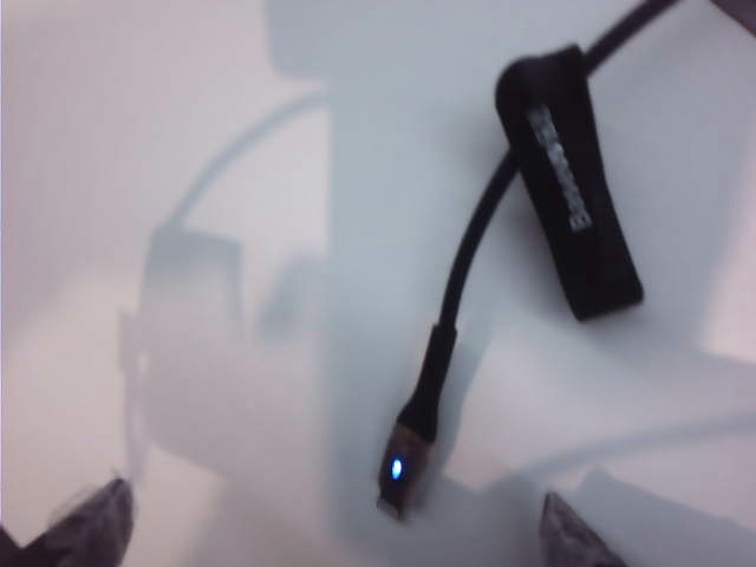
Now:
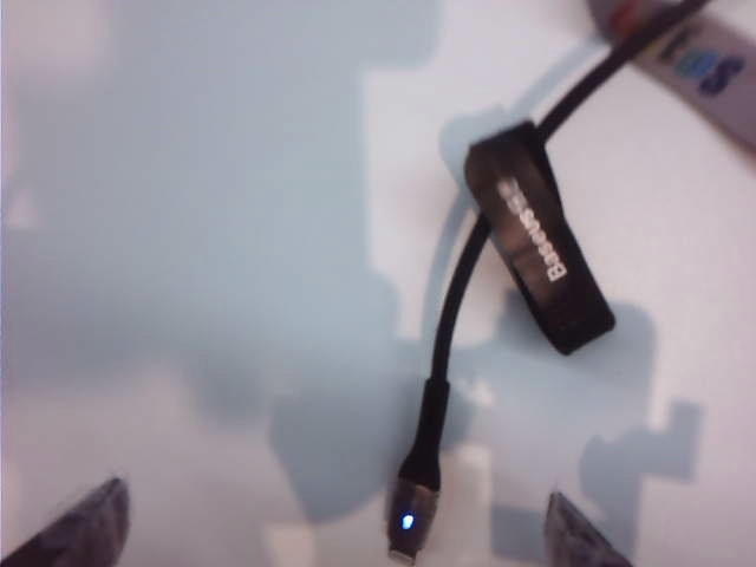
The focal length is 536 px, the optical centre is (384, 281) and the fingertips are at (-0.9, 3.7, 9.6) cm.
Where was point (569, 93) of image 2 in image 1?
[625, 19]
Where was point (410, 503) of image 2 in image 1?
[401, 449]
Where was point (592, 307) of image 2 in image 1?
[617, 269]
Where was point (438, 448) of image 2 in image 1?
[438, 399]
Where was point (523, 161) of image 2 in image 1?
[559, 88]
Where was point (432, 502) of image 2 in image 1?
[425, 453]
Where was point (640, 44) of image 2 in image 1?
out of view
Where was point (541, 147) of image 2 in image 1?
[582, 76]
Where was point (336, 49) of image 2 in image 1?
out of view
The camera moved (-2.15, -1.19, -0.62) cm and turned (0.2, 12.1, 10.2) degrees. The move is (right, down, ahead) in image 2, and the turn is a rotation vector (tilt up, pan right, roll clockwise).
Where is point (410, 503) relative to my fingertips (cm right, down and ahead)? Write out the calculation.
In image 1: (401, 449)
Lens distortion: small
Without the rotation = (401, 449) rotated by (-0.2, -12.1, -10.2) degrees = (318, 457)
Shift in x = 318 - 410 = -92 px
Pixels from centre = 318 - 384 = -66 px
Depth = (focal length * move right - pixels from centre * move ahead) / shift = (536 * (-2.15) - (-66) * (-0.62)) / (-92) = (-1152.4 - 40.92) / (-92) = -1193.32 / (-92) = 13.0 cm
Right of the camera = (x - centre x) * depth / focal length = (410 - 384) * 13.0 / 536 = 0.6 cm
Down from the camera = (y - centre y) * depth / focal length = (503 - 281) * 13.0 / 536 = 5.4 cm
Offset = (right, down, depth) - fingertips = (0.6, 5.4, 13.0) - (-0.9, 3.7, 9.6) = (1.5, 1.7, 3.4) cm
Would the fingertips close on that exact spot? no
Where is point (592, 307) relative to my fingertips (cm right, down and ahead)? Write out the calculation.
In image 1: (617, 269)
Lens distortion: small
Without the rotation = (617, 269) rotated by (-0.2, -12.1, -10.2) degrees = (487, 243)
Shift in x = 487 - 592 = -105 px
Pixels from centre = 487 - 384 = 103 px
Depth = (focal length * move right - pixels from centre * move ahead) / shift = (536 * (-2.15) - 103 * (-0.62)) / (-105) = (-1152.4 - (-63.86)) / (-105) = -1088.54 / (-105) = 10.4 cm
Right of the camera = (x - centre x) * depth / focal length = (592 - 384) * 10.4 / 536 = 4.0 cm
Down from the camera = (y - centre y) * depth / focal length = (307 - 281) * 10.4 / 536 = 0.5 cm
Offset = (right, down, depth) - fingertips = (4.0, 0.5, 10.4) - (-0.9, 3.7, 9.6) = (4.9, -3.2, 0.8) cm
Would the fingertips close on that exact spot? no
